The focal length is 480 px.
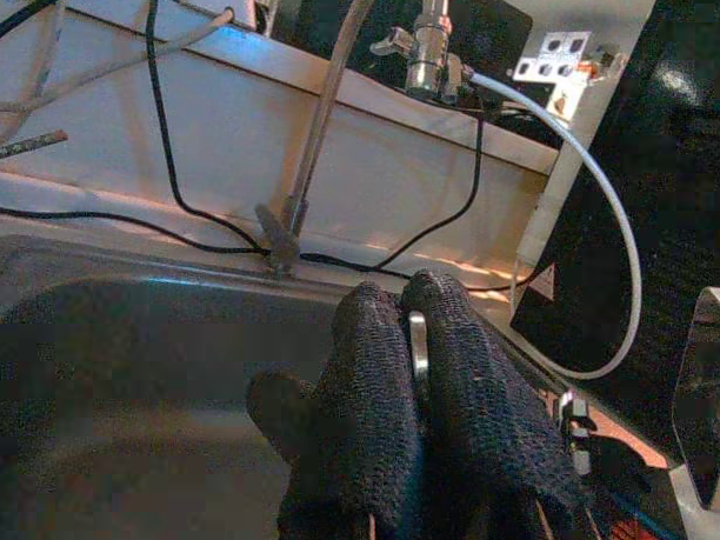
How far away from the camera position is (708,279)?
420 millimetres

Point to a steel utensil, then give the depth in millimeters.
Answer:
(418, 341), 77 millimeters

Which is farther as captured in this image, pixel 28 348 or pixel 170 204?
pixel 170 204

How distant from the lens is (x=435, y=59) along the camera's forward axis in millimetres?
316

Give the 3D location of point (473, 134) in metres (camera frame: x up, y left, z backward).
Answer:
(0.170, -0.143, -0.593)

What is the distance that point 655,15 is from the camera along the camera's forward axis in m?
0.466

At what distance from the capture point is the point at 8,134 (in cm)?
41.7

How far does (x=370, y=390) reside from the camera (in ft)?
0.211

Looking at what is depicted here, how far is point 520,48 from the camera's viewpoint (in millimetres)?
624

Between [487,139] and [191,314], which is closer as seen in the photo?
[191,314]

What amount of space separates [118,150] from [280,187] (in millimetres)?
168

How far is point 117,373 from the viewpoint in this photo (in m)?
0.437

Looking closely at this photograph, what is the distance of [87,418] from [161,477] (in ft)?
0.282

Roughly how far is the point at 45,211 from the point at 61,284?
0.126 meters

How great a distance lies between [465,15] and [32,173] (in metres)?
0.509

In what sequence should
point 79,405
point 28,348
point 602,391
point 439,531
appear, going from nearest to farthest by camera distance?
point 439,531
point 28,348
point 79,405
point 602,391

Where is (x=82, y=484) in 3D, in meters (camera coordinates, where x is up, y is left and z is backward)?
(-0.181, 0.235, -0.399)

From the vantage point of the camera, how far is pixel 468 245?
68.9cm
